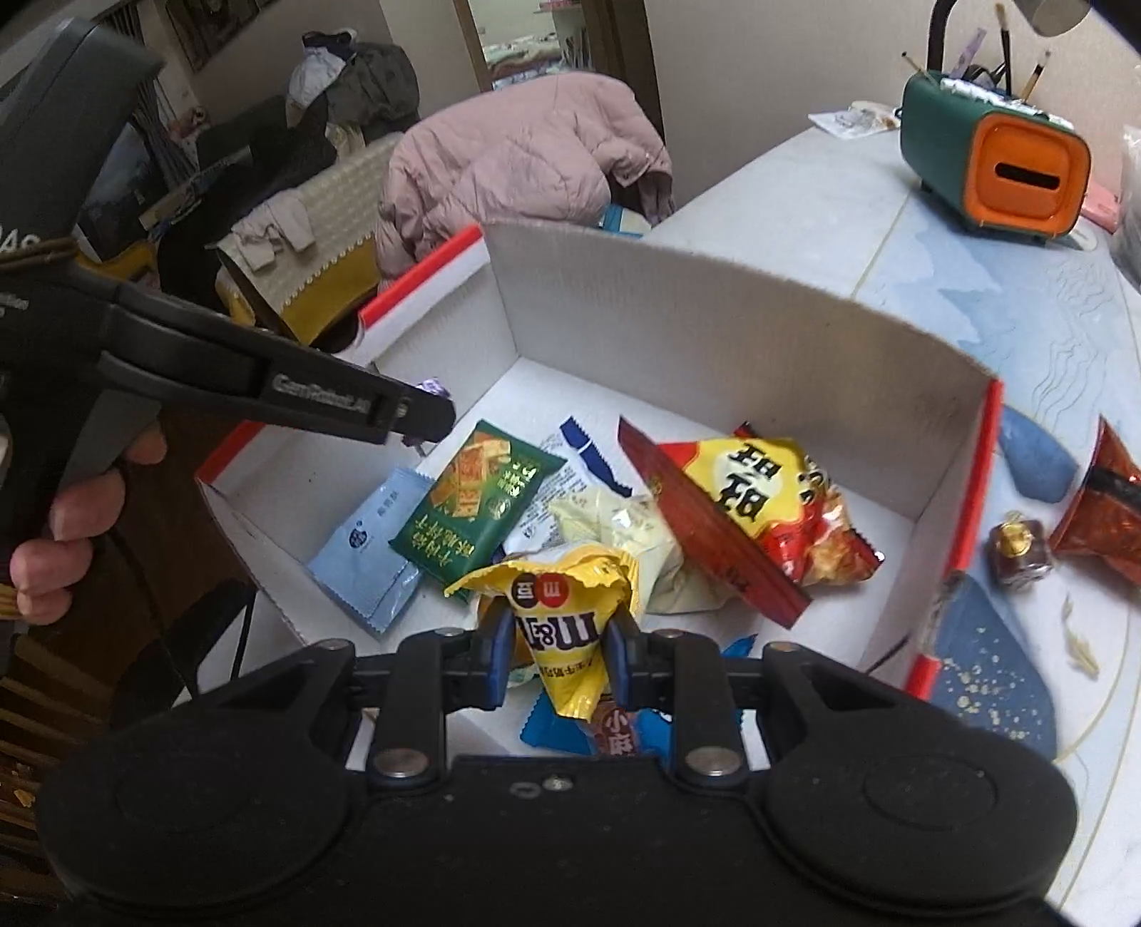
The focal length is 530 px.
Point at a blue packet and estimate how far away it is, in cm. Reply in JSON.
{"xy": [370, 580], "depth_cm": 25.3}
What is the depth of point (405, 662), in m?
0.084
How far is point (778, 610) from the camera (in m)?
0.165
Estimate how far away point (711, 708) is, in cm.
7.0
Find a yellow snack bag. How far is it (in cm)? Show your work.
Position in the image: (564, 593)
Edges: (528, 645), (626, 552)
Size in the image = sqrt((626 - 528)^2 + (645 - 552)^2) = 135 px
Physical size ≈ 3.4 cm
Depth = focal length * physical size / size in the image = 530 * 3.4 / 135 = 13.3 cm
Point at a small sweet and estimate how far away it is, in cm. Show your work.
Position in the image: (481, 493)
Edges: (426, 572), (522, 441)
Size in the image = sqrt((522 - 426)^2 + (572 - 441)^2) = 162 px
Physical size ≈ 8.2 cm
Depth = focal length * physical size / size in the image = 530 * 8.2 / 162 = 26.8 cm
